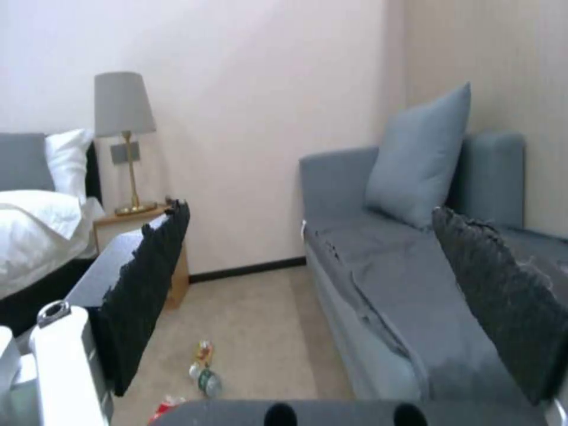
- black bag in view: NO
- range to the bottle at (209, 381): 0.99 metres
